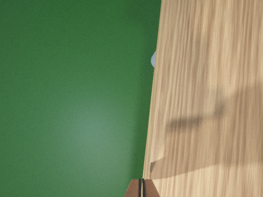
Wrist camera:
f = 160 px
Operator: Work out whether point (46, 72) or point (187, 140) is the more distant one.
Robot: point (46, 72)
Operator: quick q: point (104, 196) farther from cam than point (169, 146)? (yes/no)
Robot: yes
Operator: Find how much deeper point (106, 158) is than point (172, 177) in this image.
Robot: ~65.5 centimeters
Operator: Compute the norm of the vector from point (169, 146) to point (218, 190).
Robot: ~6.0 centimeters
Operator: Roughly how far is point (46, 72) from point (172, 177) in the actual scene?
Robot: ~82.0 centimeters
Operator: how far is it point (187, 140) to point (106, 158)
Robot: ~72.1 centimeters
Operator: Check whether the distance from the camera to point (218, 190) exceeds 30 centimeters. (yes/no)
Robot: no
